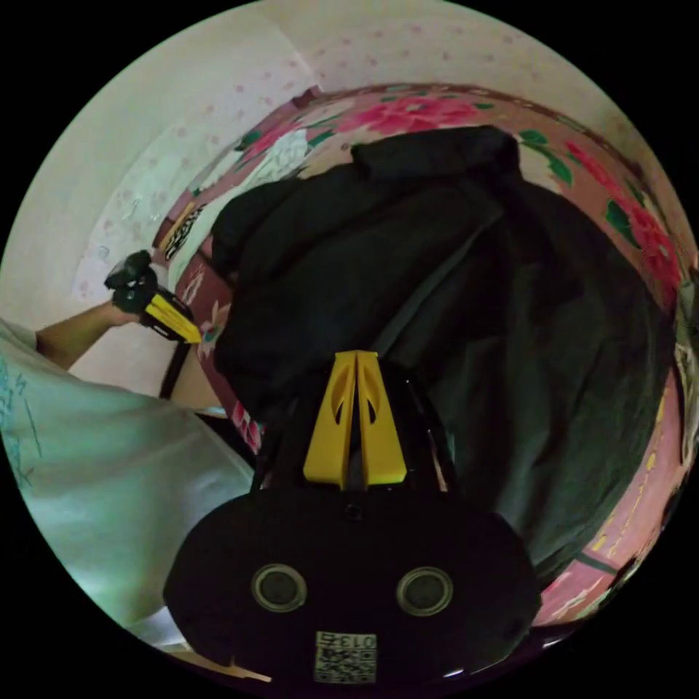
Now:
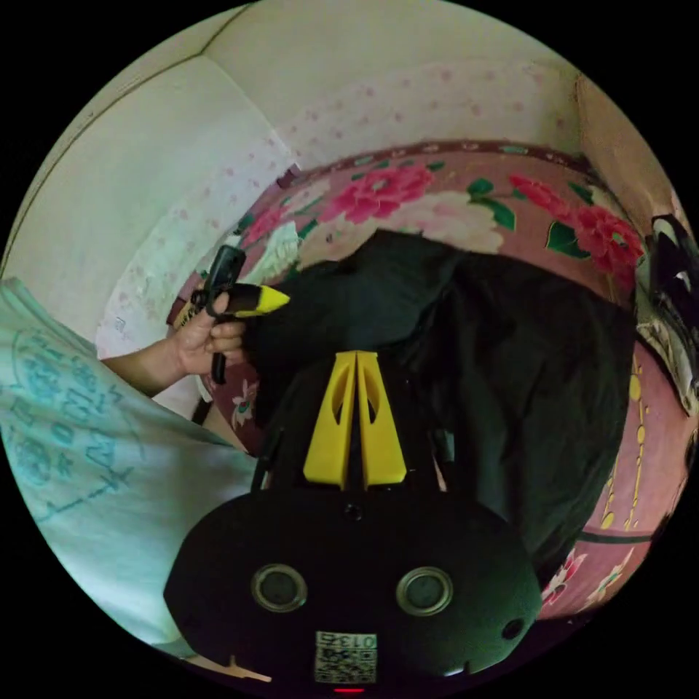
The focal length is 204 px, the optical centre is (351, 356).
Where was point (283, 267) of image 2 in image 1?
[283, 174]
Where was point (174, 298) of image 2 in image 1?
[162, 219]
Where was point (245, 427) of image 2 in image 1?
[210, 360]
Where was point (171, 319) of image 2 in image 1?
[157, 241]
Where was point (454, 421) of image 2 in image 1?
[489, 399]
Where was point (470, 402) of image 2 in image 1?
[515, 375]
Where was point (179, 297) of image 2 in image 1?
[167, 218]
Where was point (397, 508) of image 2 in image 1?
on the gripper
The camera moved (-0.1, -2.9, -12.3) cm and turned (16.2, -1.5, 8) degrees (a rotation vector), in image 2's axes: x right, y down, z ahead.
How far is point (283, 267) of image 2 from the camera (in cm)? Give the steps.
Same point in image 1: (283, 174)
Lens distortion: too large to triangulate
Depth by eye ≈ 73.9 cm
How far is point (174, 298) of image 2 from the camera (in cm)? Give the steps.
Same point in image 1: (162, 219)
Lens distortion: too large to triangulate
Depth by eye ≈ 123.1 cm
